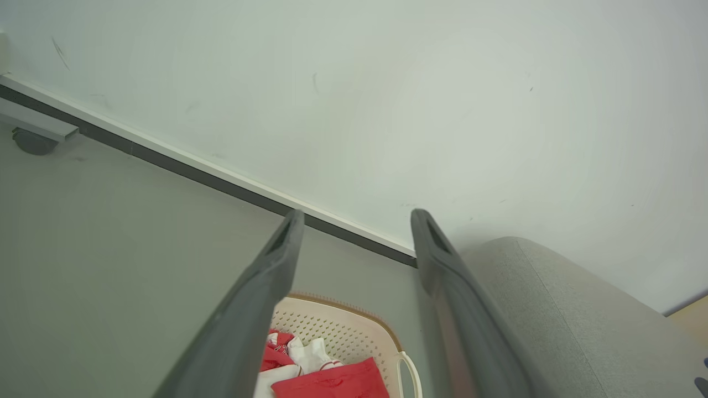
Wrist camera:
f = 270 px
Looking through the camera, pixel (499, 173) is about 670 millimeters away.
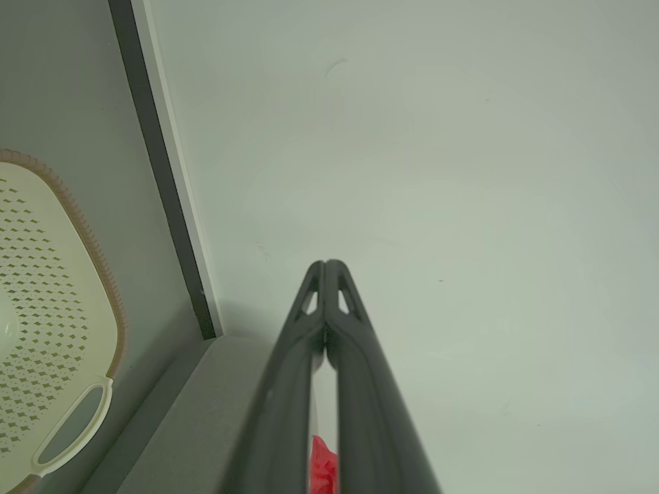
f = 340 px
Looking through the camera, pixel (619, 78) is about 393 millimeters away.
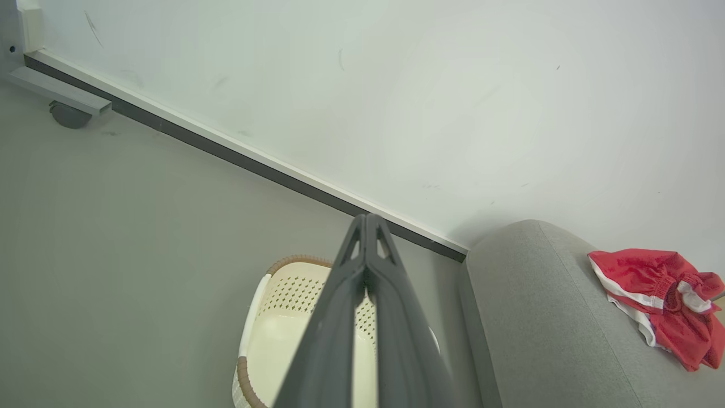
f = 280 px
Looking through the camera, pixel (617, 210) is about 791 millimeters away.
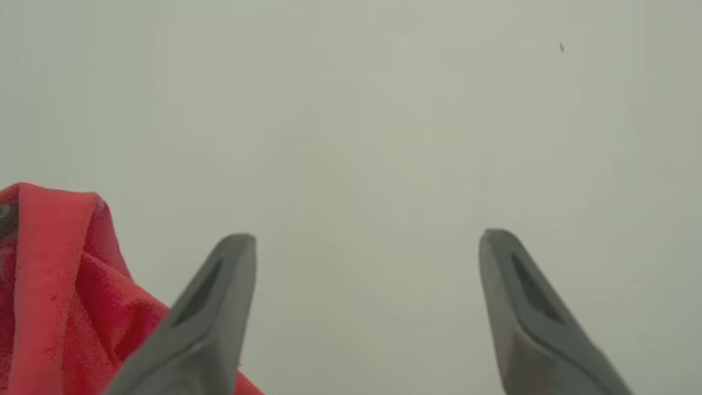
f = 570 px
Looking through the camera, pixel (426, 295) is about 627 millimeters away.
